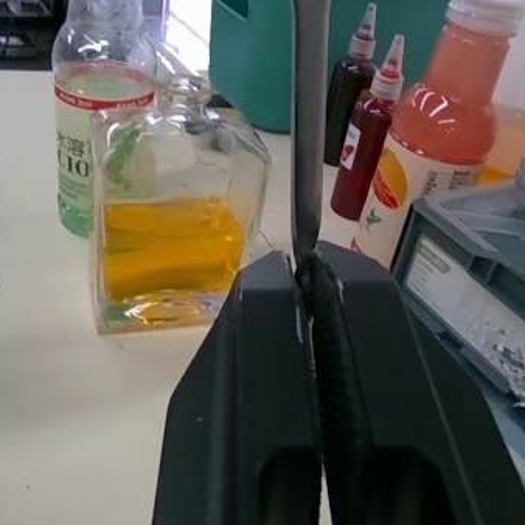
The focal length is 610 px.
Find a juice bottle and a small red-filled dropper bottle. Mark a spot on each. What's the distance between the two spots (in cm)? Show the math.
Juice bottle: pixel (443, 131), depth ≈ 35.4 cm
Small red-filled dropper bottle: pixel (373, 107), depth ≈ 45.0 cm
Gap across the image ≈ 3.7 cm
Depth gap = 45.0 - 35.4 = 9.6 cm
Total distance = √(gap across the image² + depth gap²) = √(3.7² + 9.6²) = 10.3 cm
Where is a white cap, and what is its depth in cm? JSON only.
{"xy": [486, 10], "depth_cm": 32.6}
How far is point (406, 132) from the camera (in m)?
0.367
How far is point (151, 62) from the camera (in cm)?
38.4
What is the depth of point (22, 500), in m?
0.259
